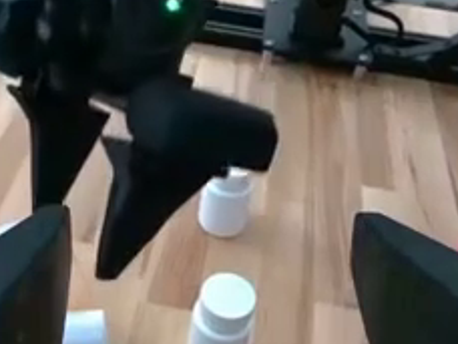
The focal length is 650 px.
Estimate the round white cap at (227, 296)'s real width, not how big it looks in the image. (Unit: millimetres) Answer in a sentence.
The real width of the round white cap at (227, 296) is roughly 36 millimetres.
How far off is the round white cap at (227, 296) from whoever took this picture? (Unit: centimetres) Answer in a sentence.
From the lens, the round white cap at (227, 296) is about 41.5 centimetres away.
